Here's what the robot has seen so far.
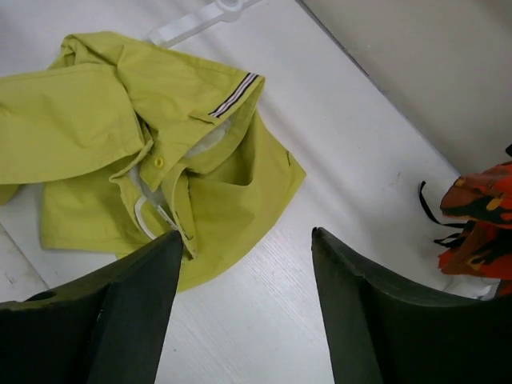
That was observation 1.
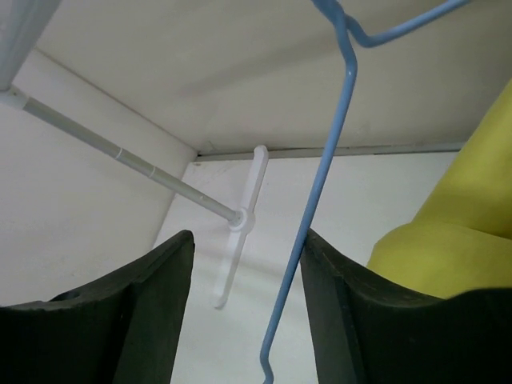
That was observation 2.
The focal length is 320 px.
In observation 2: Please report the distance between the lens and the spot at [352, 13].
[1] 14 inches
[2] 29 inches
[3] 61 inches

[1] 14 inches

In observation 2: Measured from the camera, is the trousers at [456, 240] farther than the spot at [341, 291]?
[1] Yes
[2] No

[1] Yes

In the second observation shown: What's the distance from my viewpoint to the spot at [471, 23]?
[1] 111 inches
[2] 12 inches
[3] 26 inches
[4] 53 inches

[2] 12 inches

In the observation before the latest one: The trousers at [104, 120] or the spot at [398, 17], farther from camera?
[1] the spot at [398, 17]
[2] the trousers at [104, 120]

[1] the spot at [398, 17]

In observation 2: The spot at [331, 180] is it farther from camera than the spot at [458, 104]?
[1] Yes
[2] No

[1] Yes

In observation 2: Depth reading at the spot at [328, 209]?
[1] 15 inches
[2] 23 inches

[2] 23 inches

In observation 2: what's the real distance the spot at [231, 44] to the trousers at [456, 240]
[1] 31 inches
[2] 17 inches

[2] 17 inches

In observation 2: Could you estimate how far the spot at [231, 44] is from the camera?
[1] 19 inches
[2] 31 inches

[1] 19 inches

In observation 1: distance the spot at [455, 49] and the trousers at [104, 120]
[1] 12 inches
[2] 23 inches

[2] 23 inches

